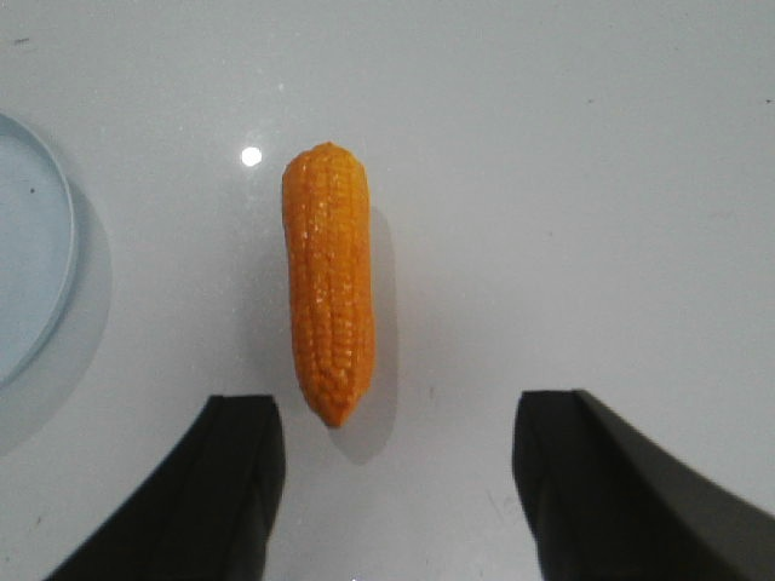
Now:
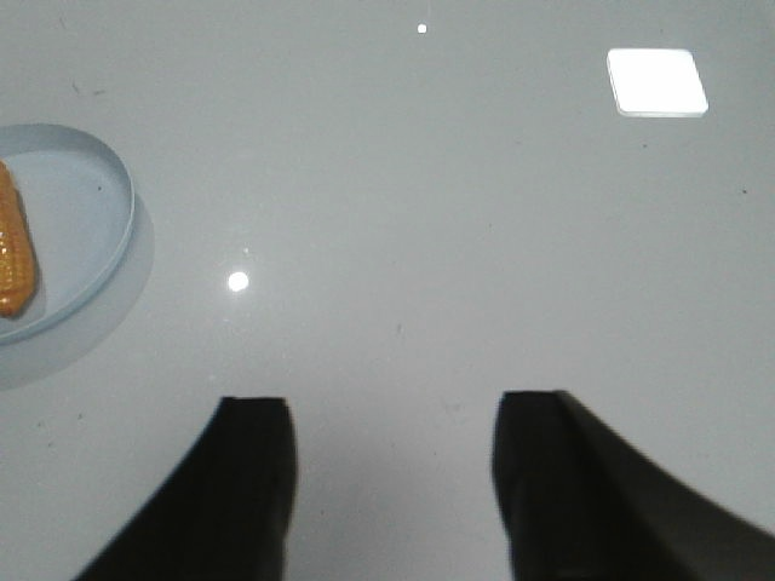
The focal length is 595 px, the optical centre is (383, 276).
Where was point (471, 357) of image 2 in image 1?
hidden
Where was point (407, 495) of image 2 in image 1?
out of view
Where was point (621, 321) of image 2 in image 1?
[726, 375]
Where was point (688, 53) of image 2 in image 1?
out of view
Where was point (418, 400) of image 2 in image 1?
[457, 493]
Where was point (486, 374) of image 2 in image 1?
hidden
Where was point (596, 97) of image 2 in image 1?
[699, 24]
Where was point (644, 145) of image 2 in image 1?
[765, 101]
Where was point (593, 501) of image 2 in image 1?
on the gripper
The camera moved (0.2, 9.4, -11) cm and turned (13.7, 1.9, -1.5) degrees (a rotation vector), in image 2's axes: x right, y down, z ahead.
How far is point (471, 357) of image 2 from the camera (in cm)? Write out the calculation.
Match in image 1: hidden, so can't triangulate
Depth by eye ≈ 37.8 cm
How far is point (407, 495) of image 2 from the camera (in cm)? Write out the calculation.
Match in image 1: out of view, so can't triangulate
Depth by eye ≈ 33.5 cm
